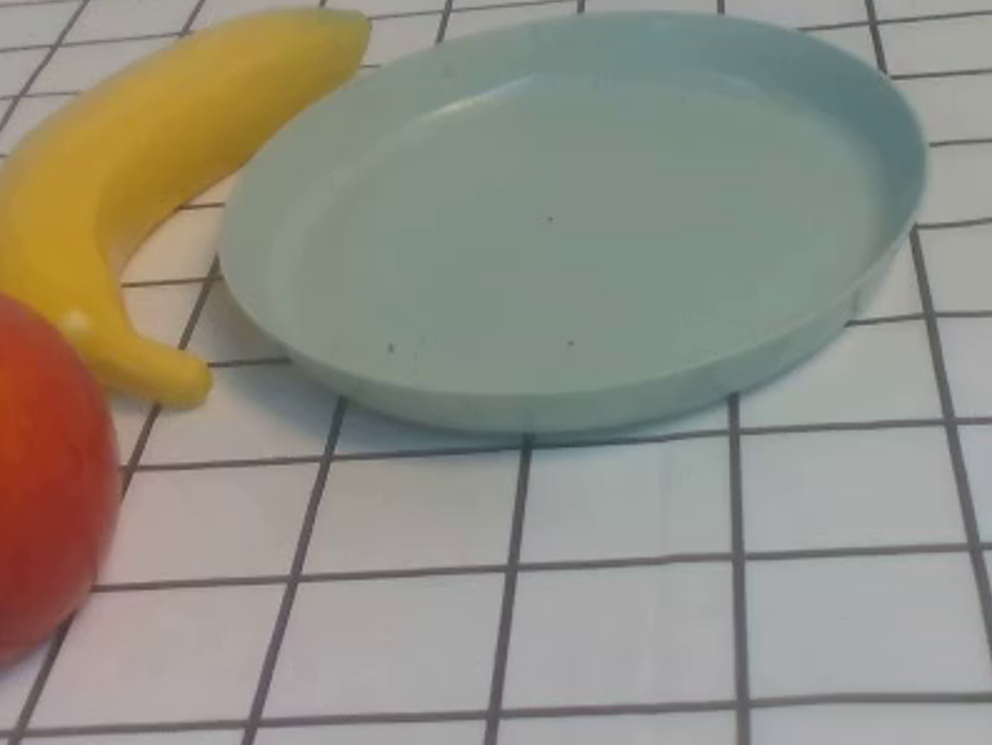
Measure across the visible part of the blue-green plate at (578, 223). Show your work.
Actual size ≈ 17.9 cm
Edge pixels: (223, 223), (908, 223)
Size in the image = 908 - 223 = 685 px
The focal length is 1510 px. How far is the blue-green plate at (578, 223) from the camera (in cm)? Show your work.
Depth = focal length · actual size / size in the image = 1510 · 17.9 / 685 = 39.5 cm
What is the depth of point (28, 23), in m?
0.564
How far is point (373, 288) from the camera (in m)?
0.401
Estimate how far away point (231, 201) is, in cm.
41.1
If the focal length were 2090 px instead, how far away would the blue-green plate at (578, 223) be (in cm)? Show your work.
Depth = focal length · actual size / size in the image = 2090 · 17.9 / 685 = 54.6 cm
